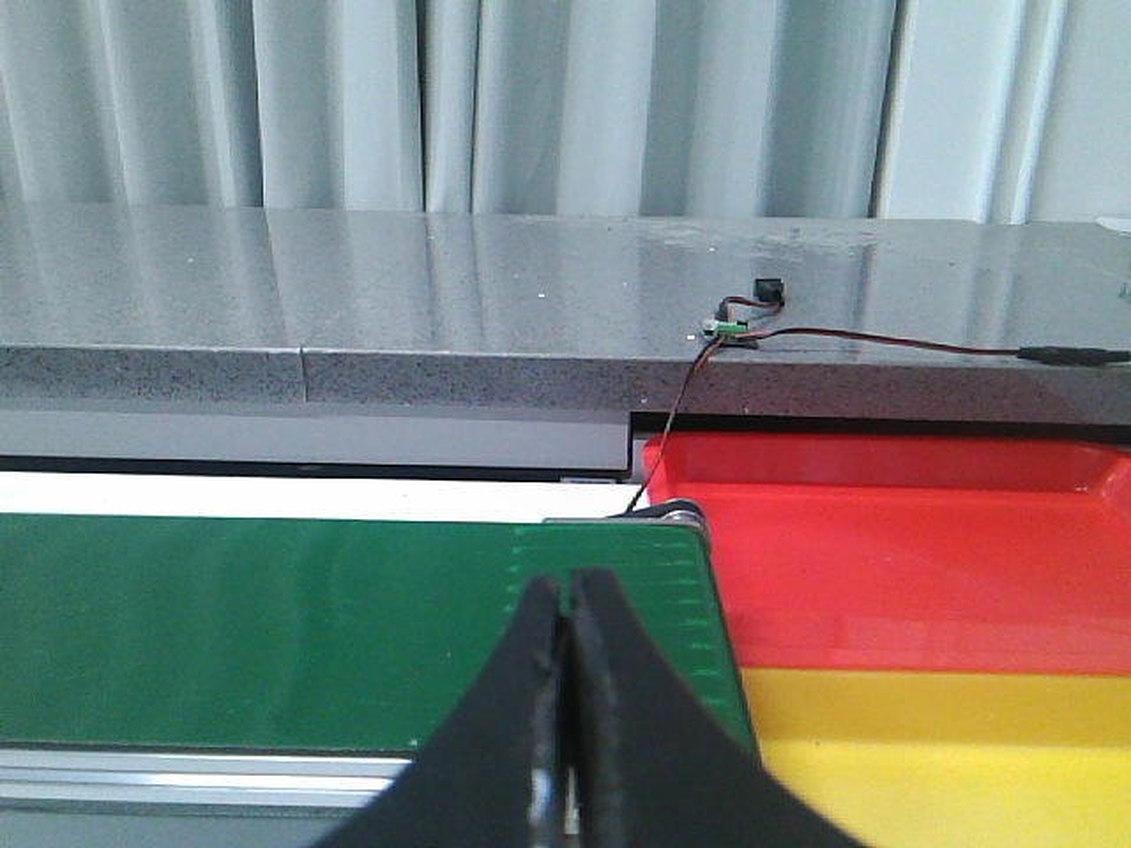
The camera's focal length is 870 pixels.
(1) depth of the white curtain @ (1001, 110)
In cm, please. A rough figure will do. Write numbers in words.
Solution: one hundred six centimetres
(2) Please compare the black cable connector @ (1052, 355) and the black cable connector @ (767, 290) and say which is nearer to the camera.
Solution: the black cable connector @ (1052, 355)
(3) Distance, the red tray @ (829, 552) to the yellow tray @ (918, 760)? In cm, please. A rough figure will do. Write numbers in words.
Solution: seventeen centimetres
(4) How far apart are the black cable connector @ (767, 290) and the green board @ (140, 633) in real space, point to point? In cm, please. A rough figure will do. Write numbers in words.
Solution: fifty-three centimetres
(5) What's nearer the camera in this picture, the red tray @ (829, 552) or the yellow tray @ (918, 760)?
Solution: the yellow tray
